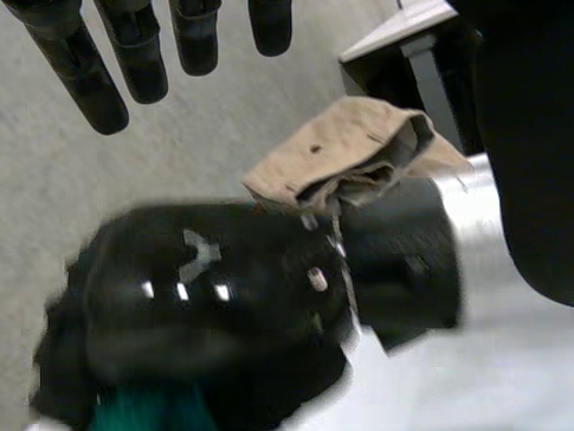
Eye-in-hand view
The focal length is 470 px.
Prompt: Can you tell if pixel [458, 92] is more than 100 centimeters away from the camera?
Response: Yes

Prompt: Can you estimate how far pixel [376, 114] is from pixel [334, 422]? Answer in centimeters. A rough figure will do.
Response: My estimate is 42 centimeters.

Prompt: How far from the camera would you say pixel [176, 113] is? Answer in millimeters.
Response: That's 965 millimeters.

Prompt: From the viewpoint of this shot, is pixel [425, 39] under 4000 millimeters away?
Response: Yes

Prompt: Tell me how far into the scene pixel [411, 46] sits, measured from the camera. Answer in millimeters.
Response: It's roughly 1735 millimeters from the lens.

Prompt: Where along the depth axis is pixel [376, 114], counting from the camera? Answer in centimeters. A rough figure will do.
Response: Roughly 65 centimeters.

